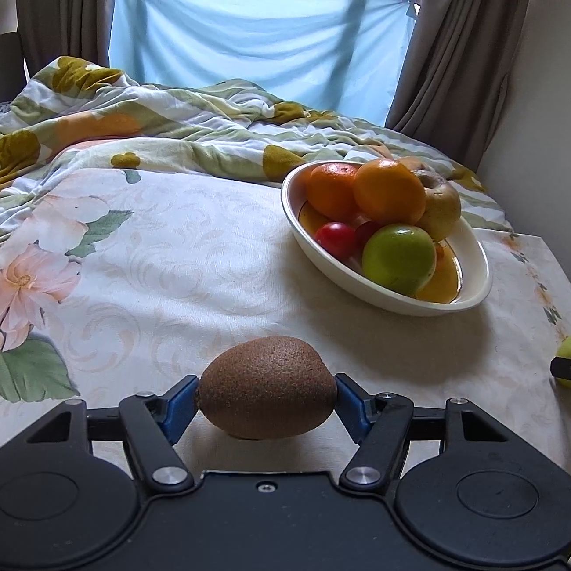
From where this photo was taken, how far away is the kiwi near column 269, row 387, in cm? Roughly 11.7 centimeters.
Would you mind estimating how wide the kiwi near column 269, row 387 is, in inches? I'd estimate 2.2 inches.
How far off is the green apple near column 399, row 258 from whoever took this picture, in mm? Looks like 200 millimeters.
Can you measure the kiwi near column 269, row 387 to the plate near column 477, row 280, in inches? Roughly 8.7 inches in a straight line.
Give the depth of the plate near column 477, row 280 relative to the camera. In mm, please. 237 millimeters, roughly.
